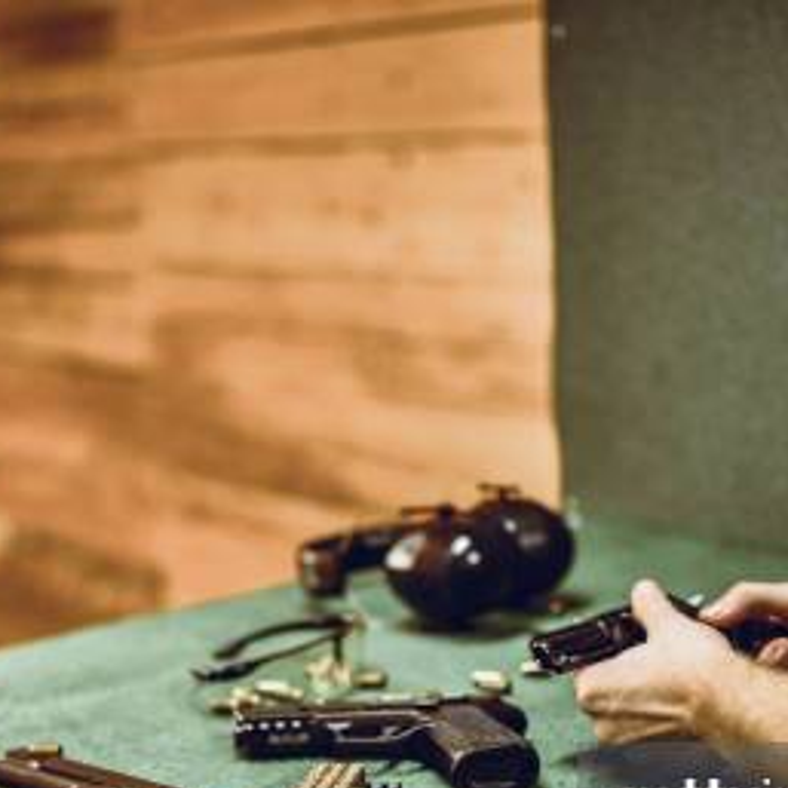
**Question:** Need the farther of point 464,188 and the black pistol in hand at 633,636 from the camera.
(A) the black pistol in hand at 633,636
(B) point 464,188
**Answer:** B

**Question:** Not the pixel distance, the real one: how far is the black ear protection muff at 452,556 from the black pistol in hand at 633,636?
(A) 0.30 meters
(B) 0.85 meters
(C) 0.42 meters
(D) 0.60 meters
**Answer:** A

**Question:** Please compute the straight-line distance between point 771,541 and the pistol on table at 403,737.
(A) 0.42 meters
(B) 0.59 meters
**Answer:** B

